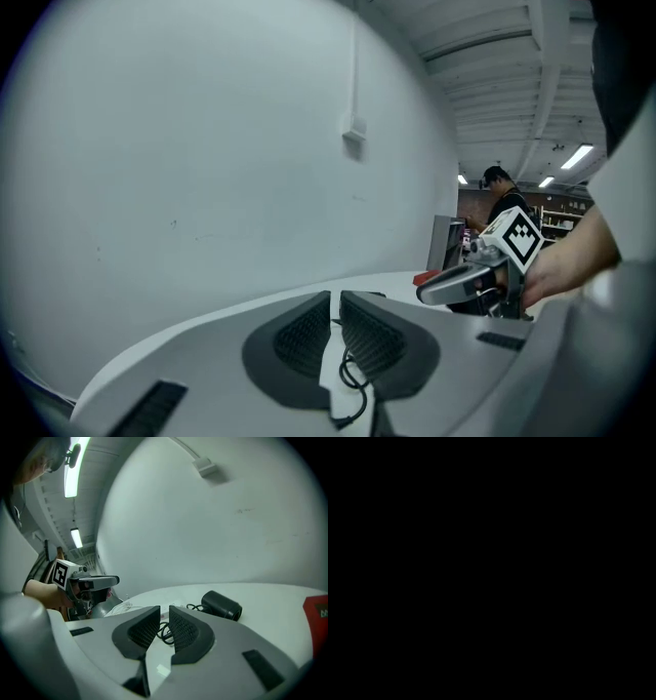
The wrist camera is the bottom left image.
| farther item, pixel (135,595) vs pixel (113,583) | pixel (135,595) |
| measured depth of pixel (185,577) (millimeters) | 486 |
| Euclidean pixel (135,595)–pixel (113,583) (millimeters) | 1103 |
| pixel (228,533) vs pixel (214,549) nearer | pixel (228,533) |
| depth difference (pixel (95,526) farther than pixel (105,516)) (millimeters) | 674 |
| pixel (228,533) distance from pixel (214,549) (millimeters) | 98 |
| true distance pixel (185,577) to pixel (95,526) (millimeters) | 2711 |
